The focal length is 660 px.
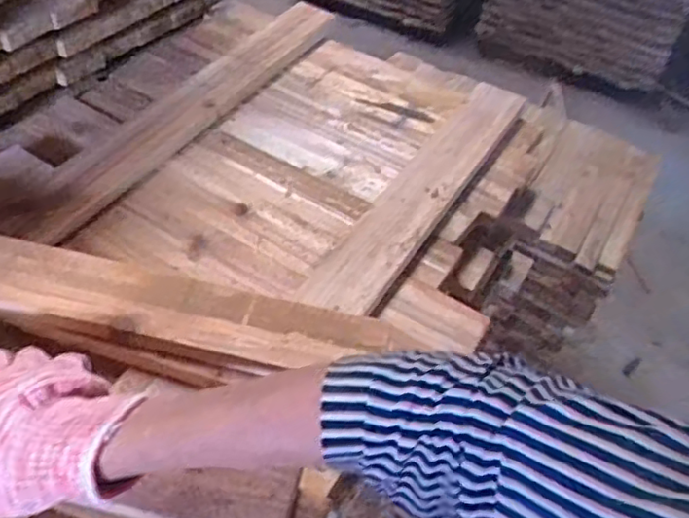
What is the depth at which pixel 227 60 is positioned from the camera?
0.858m

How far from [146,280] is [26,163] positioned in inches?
9.20

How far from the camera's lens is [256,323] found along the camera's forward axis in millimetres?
506

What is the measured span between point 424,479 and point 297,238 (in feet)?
1.126

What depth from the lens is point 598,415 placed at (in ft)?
0.969

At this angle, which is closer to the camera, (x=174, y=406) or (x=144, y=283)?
(x=174, y=406)

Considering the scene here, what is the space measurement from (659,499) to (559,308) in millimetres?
1367

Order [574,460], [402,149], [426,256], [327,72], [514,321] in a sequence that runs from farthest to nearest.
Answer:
[514,321], [327,72], [402,149], [426,256], [574,460]

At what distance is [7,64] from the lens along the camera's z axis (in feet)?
2.318

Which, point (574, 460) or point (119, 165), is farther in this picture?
point (119, 165)

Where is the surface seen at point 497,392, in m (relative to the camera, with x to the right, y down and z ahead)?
(0.078, 0.068, 0.336)

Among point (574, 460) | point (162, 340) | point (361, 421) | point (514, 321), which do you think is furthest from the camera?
point (514, 321)

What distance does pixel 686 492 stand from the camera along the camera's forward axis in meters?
0.247

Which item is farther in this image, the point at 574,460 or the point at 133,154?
the point at 133,154

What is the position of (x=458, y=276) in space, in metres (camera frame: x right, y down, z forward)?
(0.119, 0.018, 0.683)

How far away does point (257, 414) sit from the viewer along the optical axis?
36.9 cm

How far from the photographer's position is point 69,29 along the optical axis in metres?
0.763

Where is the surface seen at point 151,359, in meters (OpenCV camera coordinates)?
(-0.147, 0.077, 0.501)

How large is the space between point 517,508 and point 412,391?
7.8 centimetres

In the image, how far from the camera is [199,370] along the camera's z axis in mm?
497

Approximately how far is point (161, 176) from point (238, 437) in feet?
1.326

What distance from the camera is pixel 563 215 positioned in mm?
1718

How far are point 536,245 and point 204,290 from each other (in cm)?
110.5
